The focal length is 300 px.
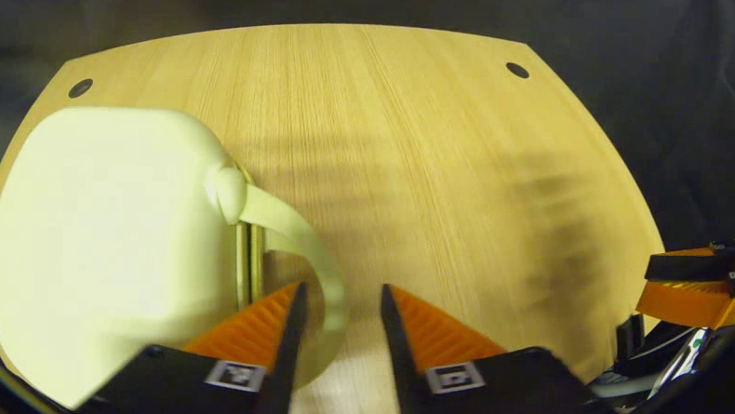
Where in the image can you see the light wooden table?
[421, 140]

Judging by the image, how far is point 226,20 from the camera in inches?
14.36

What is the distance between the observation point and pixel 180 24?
33.9 centimetres

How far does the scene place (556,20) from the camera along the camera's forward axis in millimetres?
418

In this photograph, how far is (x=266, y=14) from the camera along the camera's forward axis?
14.77 inches

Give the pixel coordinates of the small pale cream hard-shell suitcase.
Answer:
(110,243)

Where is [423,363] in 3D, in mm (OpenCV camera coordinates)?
(17, 53, 77)

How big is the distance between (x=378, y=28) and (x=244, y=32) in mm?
241

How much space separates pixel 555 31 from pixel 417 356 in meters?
0.715

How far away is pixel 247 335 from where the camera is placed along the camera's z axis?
9.4cm

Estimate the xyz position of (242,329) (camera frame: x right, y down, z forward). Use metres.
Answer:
(-0.045, 0.055, 0.097)

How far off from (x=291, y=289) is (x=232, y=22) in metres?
0.498

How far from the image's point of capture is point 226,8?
33.8cm

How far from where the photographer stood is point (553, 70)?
0.543 m

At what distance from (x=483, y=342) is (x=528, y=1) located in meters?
0.677

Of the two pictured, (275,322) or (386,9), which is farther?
(386,9)

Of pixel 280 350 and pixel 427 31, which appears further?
pixel 427 31

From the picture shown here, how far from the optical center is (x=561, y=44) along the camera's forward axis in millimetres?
463
